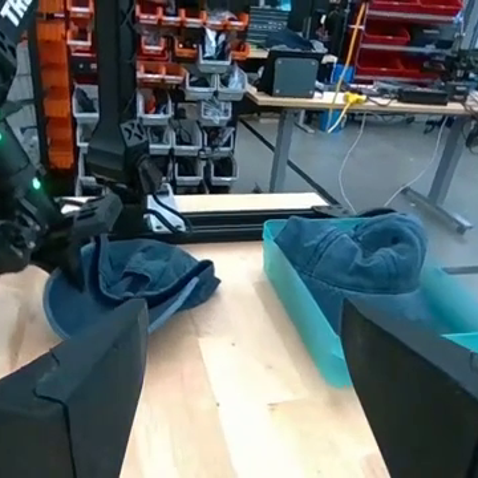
fingertips to the denim hat at [146, 270] (meters) = 0.45
